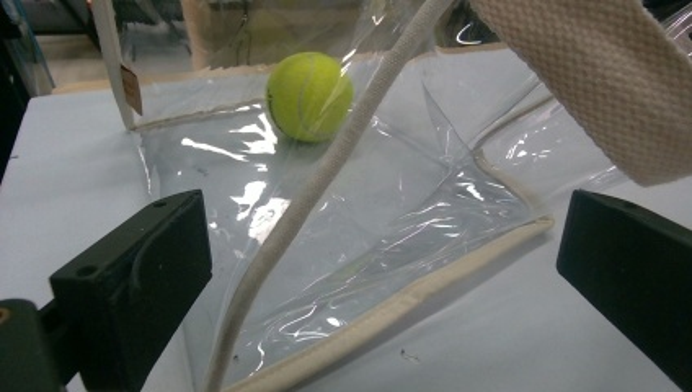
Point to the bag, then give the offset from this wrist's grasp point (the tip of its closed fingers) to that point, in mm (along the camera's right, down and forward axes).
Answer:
(359, 237), offset (-2, 21, 90)

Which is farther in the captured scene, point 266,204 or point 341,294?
point 266,204

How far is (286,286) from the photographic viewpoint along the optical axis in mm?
173

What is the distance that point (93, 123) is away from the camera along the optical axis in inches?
11.40

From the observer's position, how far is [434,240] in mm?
202

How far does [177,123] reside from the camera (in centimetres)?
28.9

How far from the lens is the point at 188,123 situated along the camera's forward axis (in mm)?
292

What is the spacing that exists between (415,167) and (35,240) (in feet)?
0.772

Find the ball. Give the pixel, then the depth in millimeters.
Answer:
(306, 93), 252 millimeters

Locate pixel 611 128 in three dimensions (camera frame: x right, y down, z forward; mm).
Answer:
(69, -18, 91)

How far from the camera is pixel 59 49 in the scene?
2.480 meters

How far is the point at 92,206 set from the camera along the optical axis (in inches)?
8.24

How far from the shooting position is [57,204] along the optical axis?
0.209 meters

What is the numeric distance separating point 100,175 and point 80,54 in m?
2.935

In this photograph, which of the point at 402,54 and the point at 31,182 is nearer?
the point at 402,54

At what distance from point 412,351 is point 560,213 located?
15.6cm

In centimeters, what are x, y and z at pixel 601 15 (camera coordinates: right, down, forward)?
(5.9, -4.2, 8.1)

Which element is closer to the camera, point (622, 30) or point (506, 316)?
point (622, 30)

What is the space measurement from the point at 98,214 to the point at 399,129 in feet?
0.783
